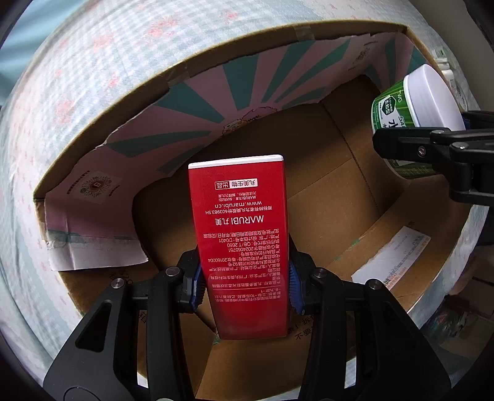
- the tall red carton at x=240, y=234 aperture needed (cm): 4
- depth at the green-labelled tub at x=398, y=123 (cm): 7
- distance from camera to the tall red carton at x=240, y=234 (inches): 3
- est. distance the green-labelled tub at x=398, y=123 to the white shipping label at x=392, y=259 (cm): 10
